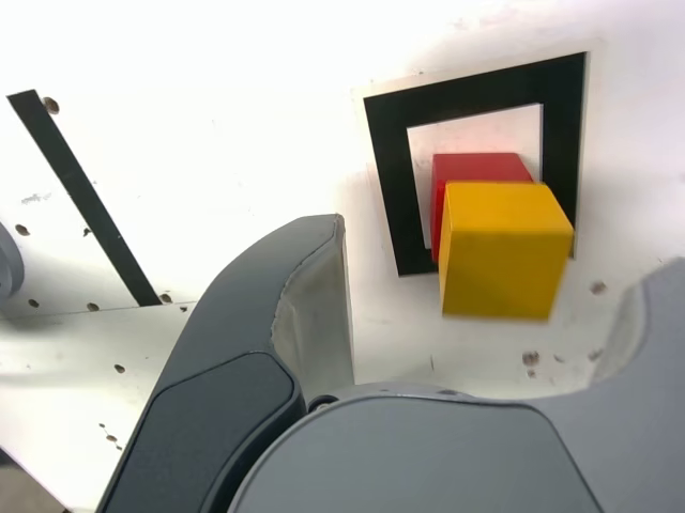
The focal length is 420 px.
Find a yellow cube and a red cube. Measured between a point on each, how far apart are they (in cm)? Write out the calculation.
Yellow cube: pixel (501, 250), depth: about 14.6 cm
Red cube: pixel (476, 168), depth: about 19.0 cm
Difference in the image plane: about 3.9 cm
Depth difference = 19.0 - 14.6 = 4.4 cm
Straight-line distance = sqrt(difference in the image plane^2 + depth difference^2) = sqrt(3.9^2 + 4.4^2) = 5.9 cm
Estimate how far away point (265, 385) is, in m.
0.069
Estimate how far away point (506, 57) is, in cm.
18.1
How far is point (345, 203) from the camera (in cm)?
23.2
